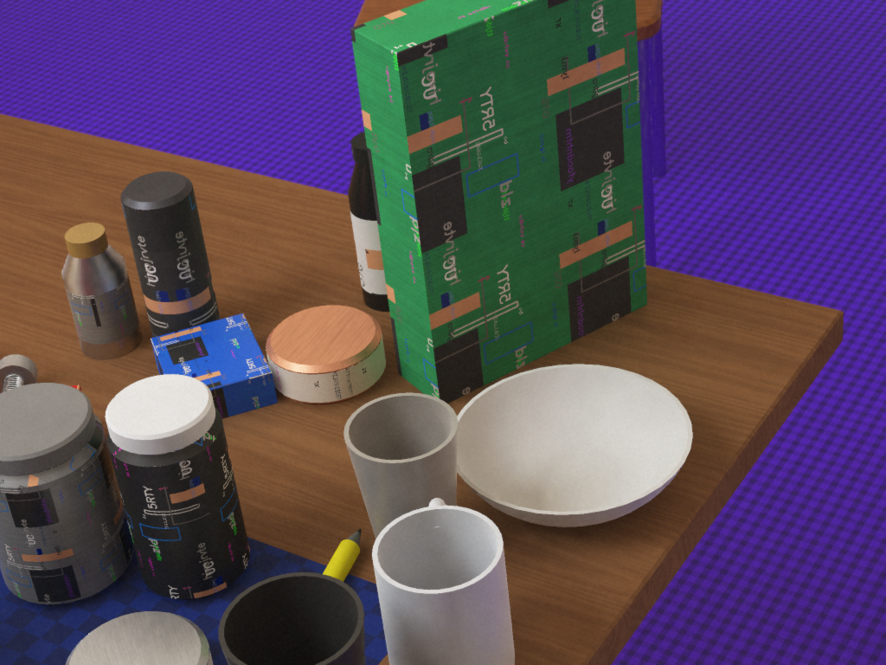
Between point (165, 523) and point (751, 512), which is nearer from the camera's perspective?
point (165, 523)

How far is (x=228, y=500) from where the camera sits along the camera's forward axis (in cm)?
106.2

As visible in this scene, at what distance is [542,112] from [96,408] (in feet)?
1.295

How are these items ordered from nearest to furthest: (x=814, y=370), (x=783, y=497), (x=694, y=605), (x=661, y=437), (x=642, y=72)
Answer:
(x=661, y=437)
(x=814, y=370)
(x=694, y=605)
(x=783, y=497)
(x=642, y=72)

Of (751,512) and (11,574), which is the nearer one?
(11,574)

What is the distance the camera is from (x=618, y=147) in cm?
121.9

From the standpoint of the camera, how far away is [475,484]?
1113 millimetres

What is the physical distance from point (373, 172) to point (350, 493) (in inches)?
8.51

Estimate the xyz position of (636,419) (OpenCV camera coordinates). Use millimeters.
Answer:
(130, 59, 1164)

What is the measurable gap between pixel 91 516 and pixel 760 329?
50.7cm

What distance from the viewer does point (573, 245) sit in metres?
1.235

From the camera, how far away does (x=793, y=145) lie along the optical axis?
3.005 meters

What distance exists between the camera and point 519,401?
3.872ft

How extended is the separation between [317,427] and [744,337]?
0.318 metres

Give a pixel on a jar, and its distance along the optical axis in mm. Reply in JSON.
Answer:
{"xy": [58, 498], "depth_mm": 1043}

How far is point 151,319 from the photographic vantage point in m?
1.304

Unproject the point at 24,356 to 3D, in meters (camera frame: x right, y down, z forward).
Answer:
(-0.311, 0.018, 1.285)

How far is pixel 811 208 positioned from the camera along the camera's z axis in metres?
2.828
